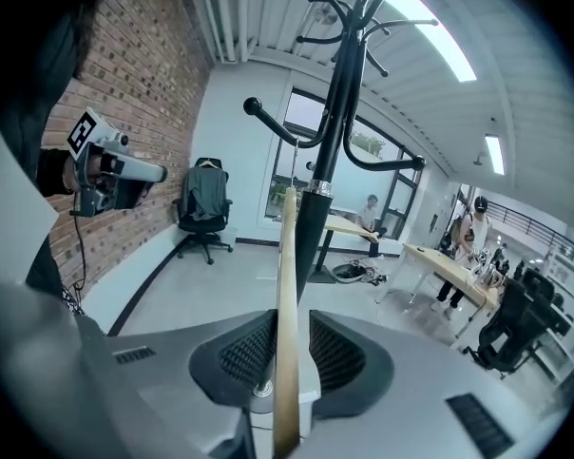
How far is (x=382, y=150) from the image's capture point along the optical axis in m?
2.40

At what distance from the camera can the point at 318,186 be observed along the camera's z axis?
0.21 metres

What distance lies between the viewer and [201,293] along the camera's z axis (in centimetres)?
110.7

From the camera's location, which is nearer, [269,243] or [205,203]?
[205,203]

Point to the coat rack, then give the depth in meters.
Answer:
(334, 134), 0.191 meters

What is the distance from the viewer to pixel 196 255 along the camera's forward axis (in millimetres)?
1575

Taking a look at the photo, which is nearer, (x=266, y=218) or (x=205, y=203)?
(x=205, y=203)

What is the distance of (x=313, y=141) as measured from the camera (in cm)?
19.3

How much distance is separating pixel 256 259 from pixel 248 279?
1.358 ft

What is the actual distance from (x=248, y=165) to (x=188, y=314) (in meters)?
1.78

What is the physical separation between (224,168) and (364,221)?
2631mm

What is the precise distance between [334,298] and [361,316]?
345mm

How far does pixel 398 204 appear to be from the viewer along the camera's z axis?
2.94 m

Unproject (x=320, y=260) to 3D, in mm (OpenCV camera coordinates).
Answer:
(424, 394, 1745)

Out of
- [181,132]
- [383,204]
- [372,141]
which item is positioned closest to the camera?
[181,132]

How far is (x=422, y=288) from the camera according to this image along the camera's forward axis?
1.83 meters

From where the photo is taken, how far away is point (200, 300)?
1.02 m

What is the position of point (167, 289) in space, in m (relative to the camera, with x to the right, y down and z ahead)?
(-1.062, 0.515, 1.003)

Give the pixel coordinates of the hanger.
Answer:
(288,277)
